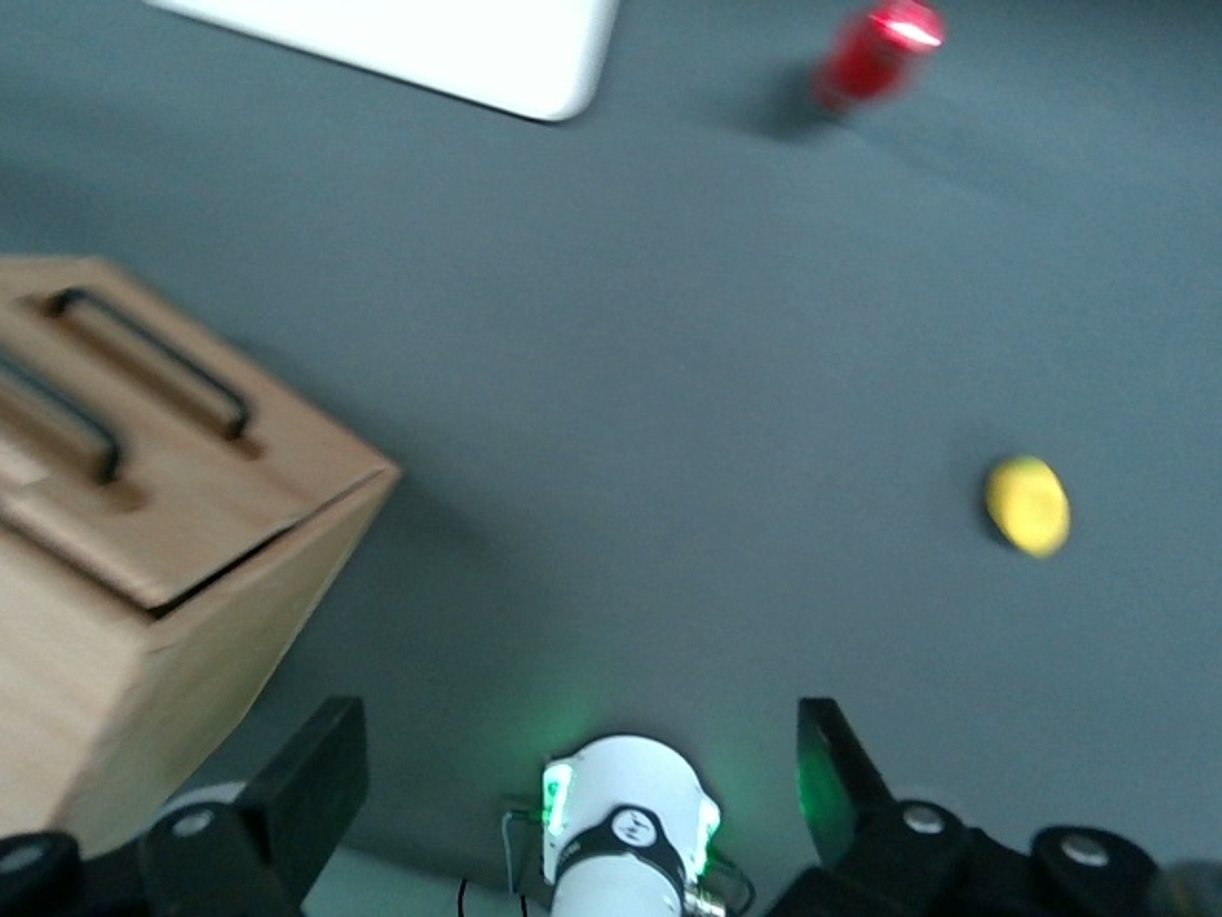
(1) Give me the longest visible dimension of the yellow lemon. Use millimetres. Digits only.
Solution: 87
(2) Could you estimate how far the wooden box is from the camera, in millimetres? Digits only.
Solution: 423
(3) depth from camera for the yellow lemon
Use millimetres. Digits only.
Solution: 621
